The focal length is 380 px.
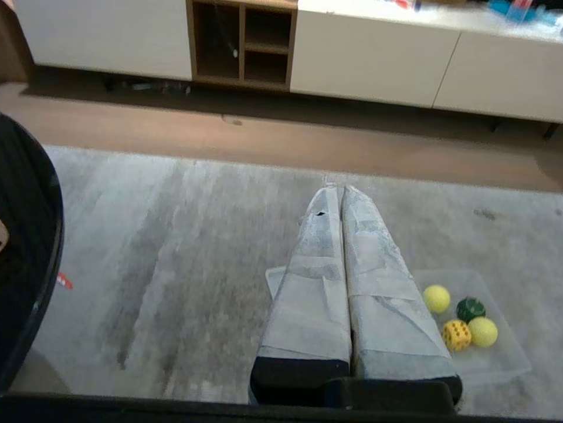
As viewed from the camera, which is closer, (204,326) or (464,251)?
(204,326)

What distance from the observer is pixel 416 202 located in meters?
1.231

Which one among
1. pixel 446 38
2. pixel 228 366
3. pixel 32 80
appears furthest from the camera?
pixel 32 80

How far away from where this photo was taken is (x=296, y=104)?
1.667 meters

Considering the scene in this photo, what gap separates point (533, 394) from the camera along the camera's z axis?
779 mm

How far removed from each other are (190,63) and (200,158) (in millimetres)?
416

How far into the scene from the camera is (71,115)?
1.449m

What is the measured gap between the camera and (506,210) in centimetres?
123.9

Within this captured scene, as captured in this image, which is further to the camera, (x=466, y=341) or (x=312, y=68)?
(x=312, y=68)

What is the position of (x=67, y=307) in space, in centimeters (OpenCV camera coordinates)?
(-47.6, 21.5, 86.3)

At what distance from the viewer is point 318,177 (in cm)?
127.8

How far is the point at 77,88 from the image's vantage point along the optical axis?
5.277 ft

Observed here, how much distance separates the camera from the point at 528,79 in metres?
1.407

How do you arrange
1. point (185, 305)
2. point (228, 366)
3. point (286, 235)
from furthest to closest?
point (286, 235), point (185, 305), point (228, 366)

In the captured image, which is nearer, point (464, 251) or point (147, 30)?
point (464, 251)

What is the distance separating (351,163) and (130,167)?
753 mm

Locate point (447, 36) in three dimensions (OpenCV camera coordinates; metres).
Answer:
(0.595, -0.626, 1.317)

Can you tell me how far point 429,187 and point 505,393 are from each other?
2.321ft

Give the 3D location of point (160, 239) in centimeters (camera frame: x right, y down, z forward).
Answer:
(-31.9, 7.6, 102.4)

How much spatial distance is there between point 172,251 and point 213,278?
143mm

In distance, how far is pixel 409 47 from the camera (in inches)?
53.29

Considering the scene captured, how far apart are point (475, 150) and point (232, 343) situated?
126.4 cm

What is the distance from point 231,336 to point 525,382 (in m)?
0.663
